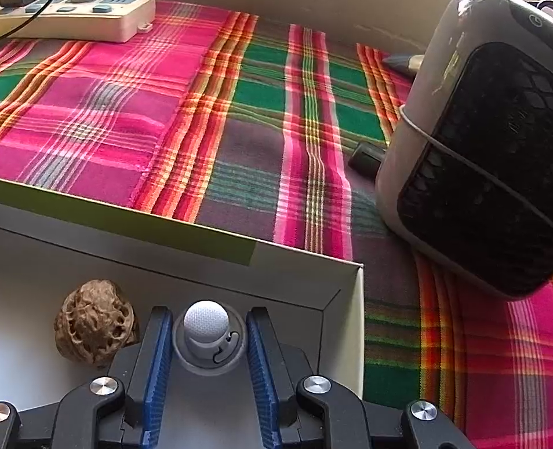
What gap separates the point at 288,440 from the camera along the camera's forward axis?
0.067 m

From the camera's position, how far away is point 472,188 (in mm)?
136

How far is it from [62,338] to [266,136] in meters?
0.156

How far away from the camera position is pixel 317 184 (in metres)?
0.190

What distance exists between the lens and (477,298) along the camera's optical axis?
0.563 ft

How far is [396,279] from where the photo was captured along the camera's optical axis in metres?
0.165

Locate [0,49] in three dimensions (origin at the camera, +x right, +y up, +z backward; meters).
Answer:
(-0.249, 0.170, -0.230)

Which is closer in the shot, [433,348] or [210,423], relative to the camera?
[210,423]

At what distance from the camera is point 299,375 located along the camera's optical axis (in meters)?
0.086

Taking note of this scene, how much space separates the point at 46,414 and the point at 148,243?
0.071m

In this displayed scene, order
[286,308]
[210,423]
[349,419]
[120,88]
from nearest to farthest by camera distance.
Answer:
[349,419]
[210,423]
[286,308]
[120,88]

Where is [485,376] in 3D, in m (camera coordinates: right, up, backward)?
(0.107, -0.072, -0.143)

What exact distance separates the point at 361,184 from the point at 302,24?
0.313 meters

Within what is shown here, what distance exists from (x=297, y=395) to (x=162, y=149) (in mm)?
148

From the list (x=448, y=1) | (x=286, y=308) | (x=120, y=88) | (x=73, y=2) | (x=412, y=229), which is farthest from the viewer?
(x=448, y=1)

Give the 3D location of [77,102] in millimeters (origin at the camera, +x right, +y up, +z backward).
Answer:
(-123, 80, -192)

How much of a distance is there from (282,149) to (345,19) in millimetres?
306

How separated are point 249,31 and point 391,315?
29.3cm

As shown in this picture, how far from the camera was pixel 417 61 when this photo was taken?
321mm

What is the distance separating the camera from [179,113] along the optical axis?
20.6 cm

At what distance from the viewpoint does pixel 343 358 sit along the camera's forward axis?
0.109m

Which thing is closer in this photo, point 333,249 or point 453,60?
point 453,60

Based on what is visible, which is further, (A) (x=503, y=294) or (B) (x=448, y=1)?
(B) (x=448, y=1)
